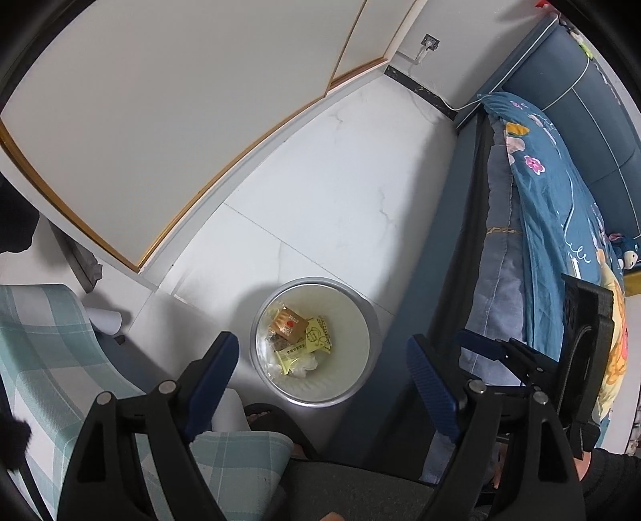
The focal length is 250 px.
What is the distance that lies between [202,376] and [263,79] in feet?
1.637

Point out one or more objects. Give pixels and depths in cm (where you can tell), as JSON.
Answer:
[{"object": "orange-brown wrapper", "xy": [289, 322], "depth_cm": 47.2}, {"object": "green plaid cloth", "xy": [48, 353]}, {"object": "blue flowered quilt", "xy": [561, 209]}, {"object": "crumpled white scrap", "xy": [306, 364], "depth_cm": 46.4}, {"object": "round white trash bin", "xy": [348, 320], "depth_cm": 42.4}]

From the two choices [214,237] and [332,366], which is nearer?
[332,366]

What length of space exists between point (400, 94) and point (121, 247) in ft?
4.366

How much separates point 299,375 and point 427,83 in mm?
1491

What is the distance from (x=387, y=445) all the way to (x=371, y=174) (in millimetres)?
730

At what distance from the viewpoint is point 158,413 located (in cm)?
5.5

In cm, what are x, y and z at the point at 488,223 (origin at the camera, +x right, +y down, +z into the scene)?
(32.9, -9.8, 39.2)

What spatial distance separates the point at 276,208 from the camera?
0.625 meters

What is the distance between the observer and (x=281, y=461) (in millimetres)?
242

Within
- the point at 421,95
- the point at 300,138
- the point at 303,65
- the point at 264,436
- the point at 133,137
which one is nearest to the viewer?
the point at 133,137

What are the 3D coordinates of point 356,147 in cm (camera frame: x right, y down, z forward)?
(12.7, -42.9, 76.1)

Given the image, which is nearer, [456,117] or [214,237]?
[214,237]

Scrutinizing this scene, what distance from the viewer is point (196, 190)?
1.443 feet

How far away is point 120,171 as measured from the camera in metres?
0.218

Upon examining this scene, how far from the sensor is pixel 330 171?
2.304ft

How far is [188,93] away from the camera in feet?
0.768

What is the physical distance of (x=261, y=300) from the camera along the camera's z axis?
21.95 inches
